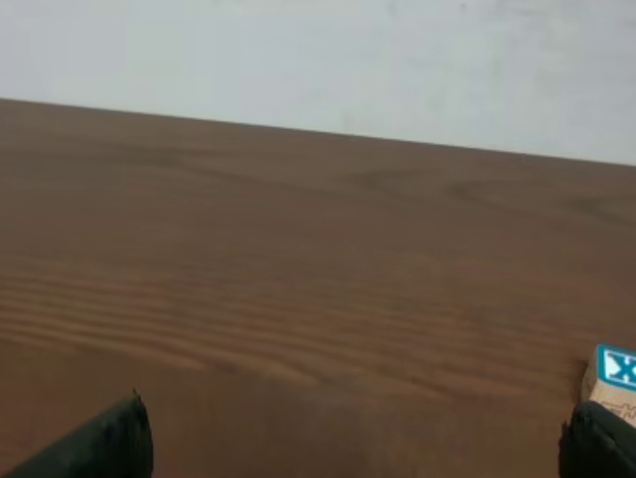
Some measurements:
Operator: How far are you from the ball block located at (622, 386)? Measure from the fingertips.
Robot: 24.3 cm
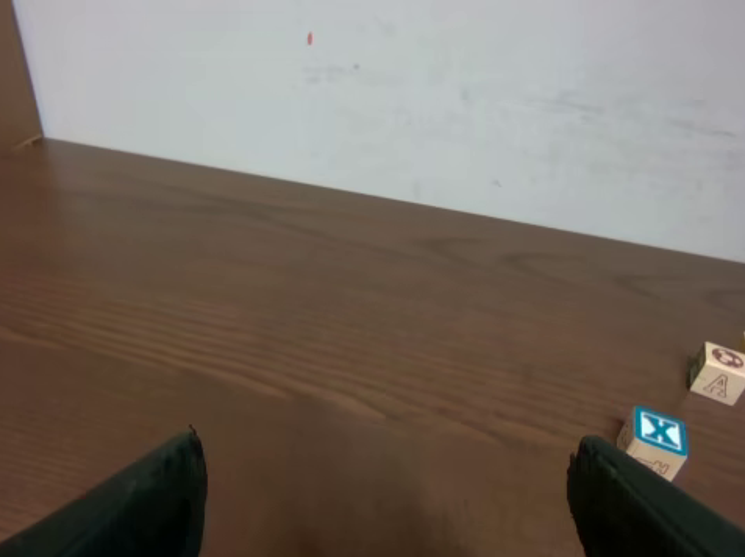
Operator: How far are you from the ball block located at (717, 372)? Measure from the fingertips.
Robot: 36.0 cm
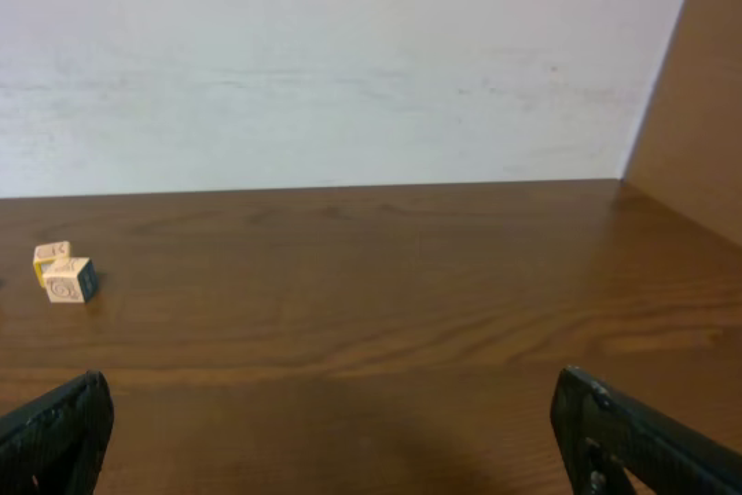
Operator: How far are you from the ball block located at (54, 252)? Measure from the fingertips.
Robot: 40.2 cm
